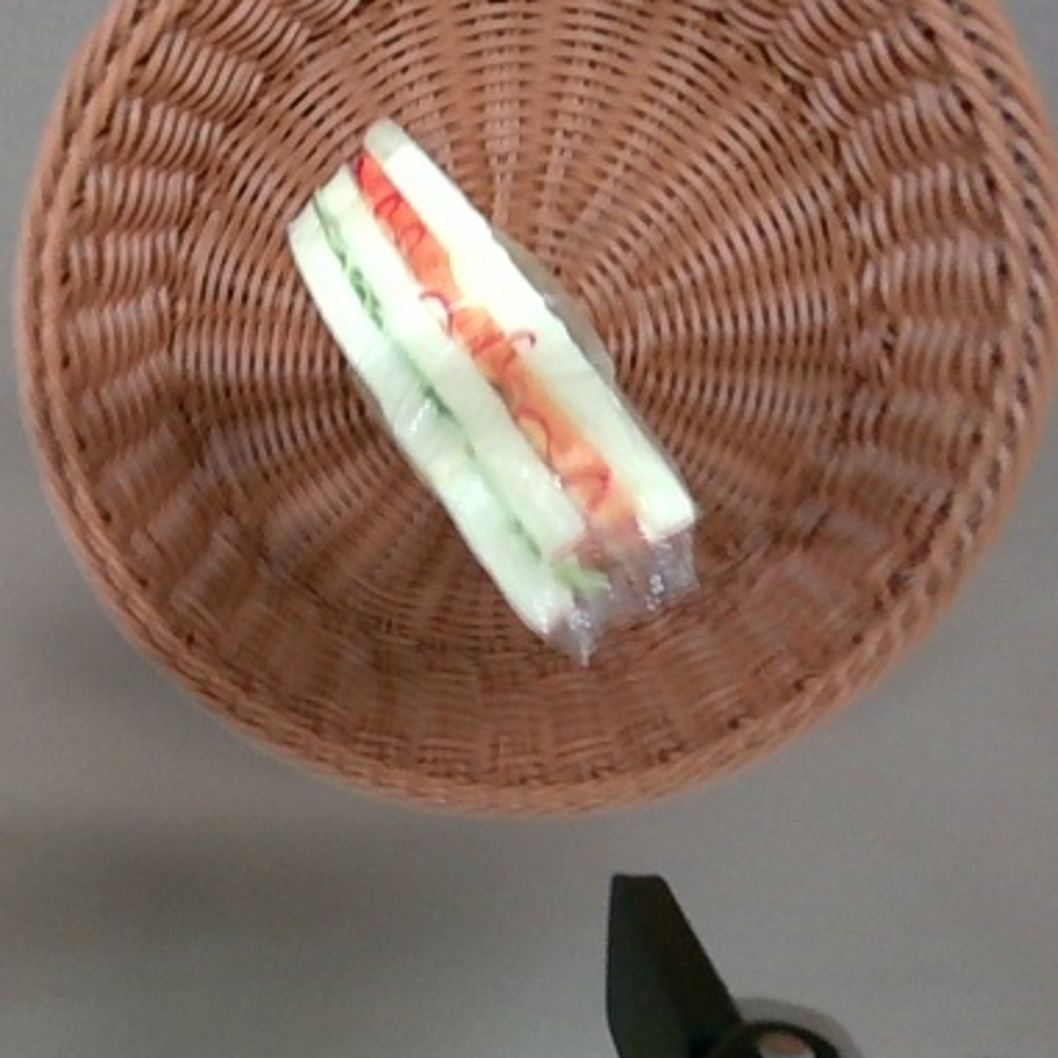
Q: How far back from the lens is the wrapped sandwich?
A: 0.263 m
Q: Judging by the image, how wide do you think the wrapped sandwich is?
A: 0.050 m
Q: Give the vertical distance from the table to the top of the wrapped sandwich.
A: 0.130 m
